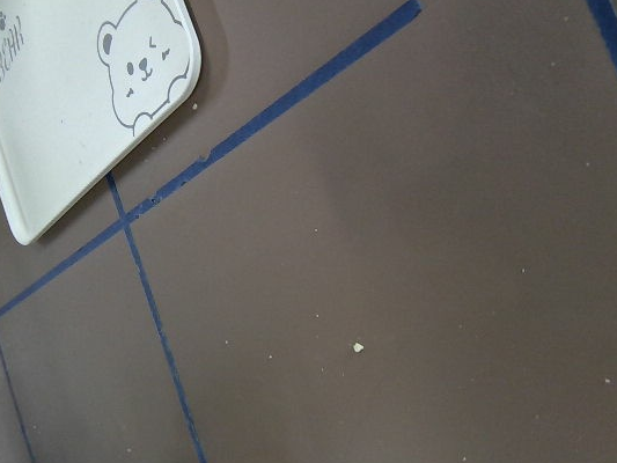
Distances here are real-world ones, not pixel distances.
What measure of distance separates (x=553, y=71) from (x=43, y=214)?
522 mm

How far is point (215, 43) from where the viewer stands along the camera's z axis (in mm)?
373

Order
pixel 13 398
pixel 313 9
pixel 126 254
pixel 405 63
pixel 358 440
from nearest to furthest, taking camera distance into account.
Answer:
pixel 405 63 < pixel 313 9 < pixel 358 440 < pixel 126 254 < pixel 13 398

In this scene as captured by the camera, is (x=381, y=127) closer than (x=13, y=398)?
Yes

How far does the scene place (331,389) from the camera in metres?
0.353

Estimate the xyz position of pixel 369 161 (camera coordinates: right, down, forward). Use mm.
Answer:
(35, -40, 308)

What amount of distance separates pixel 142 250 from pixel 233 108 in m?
0.170

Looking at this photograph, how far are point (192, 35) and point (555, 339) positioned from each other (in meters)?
0.303

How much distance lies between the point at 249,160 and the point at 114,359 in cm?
28.5

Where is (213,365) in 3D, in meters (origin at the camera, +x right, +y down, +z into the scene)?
(-0.077, 0.108, 0.430)

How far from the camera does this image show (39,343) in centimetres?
64.3

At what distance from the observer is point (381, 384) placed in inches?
12.84

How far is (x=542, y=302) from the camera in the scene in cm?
25.8

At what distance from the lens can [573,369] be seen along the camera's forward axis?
0.253 meters

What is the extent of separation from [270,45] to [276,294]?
166mm

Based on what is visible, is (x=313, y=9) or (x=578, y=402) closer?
(x=578, y=402)

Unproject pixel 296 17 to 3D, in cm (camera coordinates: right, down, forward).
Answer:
(-0.7, -13.0, 32.5)

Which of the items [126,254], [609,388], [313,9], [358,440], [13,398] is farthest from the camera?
[13,398]

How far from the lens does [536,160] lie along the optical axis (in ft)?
0.819

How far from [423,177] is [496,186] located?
4.0 centimetres

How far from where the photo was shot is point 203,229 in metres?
0.414

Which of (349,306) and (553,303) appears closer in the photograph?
(553,303)

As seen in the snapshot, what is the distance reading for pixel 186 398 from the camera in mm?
462
